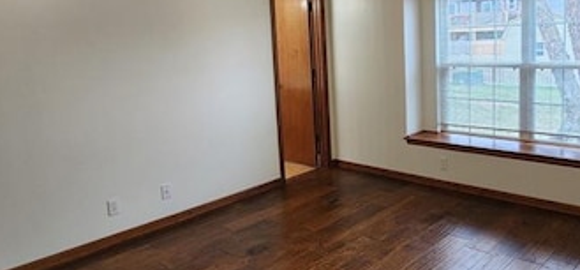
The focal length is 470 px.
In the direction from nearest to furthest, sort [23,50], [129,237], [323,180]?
1. [23,50]
2. [129,237]
3. [323,180]

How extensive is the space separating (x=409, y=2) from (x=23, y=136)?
9.97 feet

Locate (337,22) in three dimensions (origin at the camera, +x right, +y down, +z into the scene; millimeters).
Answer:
(500, -1149, 4692)

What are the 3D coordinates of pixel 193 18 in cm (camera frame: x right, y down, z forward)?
(-72, -92, 382)

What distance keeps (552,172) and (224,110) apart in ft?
8.78

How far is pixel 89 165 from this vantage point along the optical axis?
3514 mm

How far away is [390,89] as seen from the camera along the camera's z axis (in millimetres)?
4338

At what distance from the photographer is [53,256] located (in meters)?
3.43

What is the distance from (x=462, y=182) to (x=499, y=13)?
149 centimetres

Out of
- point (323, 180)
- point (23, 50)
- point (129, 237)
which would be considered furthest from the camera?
point (323, 180)

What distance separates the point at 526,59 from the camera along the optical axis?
3522 millimetres

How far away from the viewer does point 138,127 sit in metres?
3.68

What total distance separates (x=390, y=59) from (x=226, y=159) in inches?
67.2

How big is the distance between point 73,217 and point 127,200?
35 cm

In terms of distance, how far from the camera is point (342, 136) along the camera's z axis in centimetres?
496

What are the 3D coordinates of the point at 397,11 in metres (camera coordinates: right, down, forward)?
(0.99, -1.13, 4.10)

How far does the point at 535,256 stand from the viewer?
271 cm

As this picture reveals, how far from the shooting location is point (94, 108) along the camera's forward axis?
3.48m

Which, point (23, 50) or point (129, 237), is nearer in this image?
point (23, 50)

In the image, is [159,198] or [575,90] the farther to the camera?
[159,198]

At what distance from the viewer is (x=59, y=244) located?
3.45 m

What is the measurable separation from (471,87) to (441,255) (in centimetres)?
176

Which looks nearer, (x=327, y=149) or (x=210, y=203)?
(x=210, y=203)
